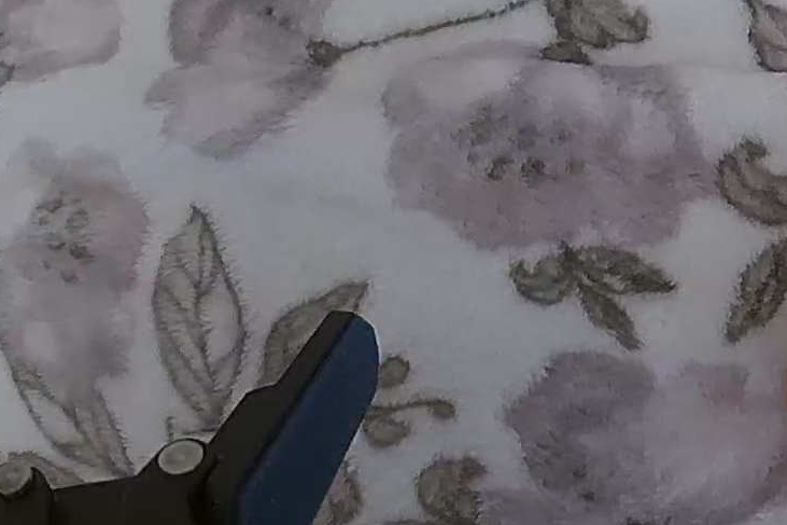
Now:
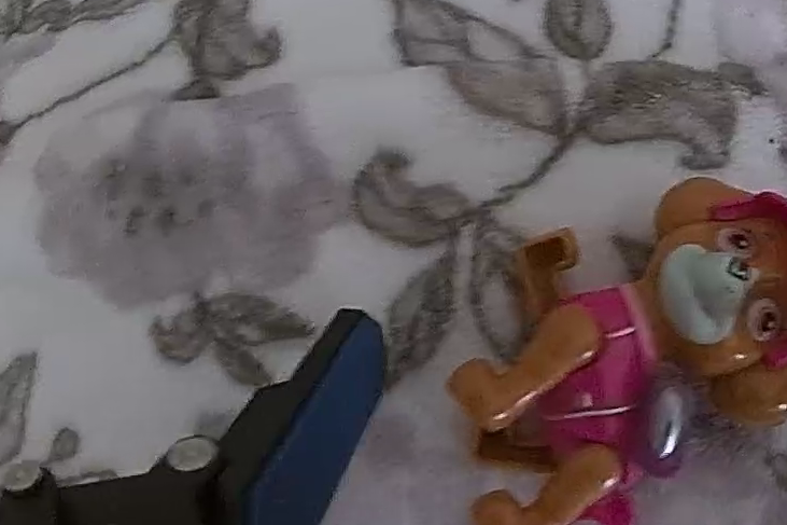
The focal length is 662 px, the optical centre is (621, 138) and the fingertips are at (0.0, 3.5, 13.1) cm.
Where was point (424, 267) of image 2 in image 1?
[774, 243]
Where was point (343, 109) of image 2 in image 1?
[715, 97]
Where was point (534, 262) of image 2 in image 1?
out of view
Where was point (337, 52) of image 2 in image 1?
[701, 42]
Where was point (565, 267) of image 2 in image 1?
out of view
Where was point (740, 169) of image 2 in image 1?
out of view
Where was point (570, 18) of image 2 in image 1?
out of view
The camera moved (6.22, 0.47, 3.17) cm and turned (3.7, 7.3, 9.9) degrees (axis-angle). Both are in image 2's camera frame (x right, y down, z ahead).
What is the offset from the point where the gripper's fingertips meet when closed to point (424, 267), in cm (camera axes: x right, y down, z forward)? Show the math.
Match in image 1: (774, 243)
Lens distortion: small
Without the rotation = (774, 243) rotated by (-3.7, -7.3, -9.9) degrees = (708, 264)
Disparity in x = 708 − 424 = 284 px
Pixels from centre = 708 − 621 = 87 px
Depth = (focal length × move right − pixels from centre × move ahead) / disparity = (662 × 6.22 − 87 × 3.17) / 284 = (4117.64 − 275.79) / 284 = 3841.85 / 284 = 13.5 cm
Right of the camera ≈ -4.2 cm
Down from the camera ≈ 2.8 cm
Offset = (right, down, depth) − fingertips = (-4.2, 2.8, 13.5) − (0.0, 3.5, 13.1) = (-4.2, -0.7, 0.4) cm
Between the fingers? maybe
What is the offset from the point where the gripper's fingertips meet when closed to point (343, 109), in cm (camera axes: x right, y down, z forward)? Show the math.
Match in image 1: (715, 97)
Lens distortion: large, but it mostly cancels out here
Without the rotation = (715, 97) rotated by (-3.7, -7.3, -9.9) degrees = (626, 132)
Disparity in x = 626 − 343 = 283 px
Pixels from centre = 626 − 621 = 5 px
Depth = (focal length × move right − pixels from centre × move ahead) / disparity = (662 × 6.22 − 5 × 3.17) / 283 = (4117.64 − 15.85) / 283 = 4101.79 / 283 = 14.5 cm
Right of the camera ≈ -6.5 cm
Down from the camera ≈ -0.7 cm
Offset = (right, down, depth) − fingertips = (-6.5, -0.7, 14.5) − (0.0, 3.5, 13.1) = (-6.5, -4.2, 1.4) cm
Between the fingers? no
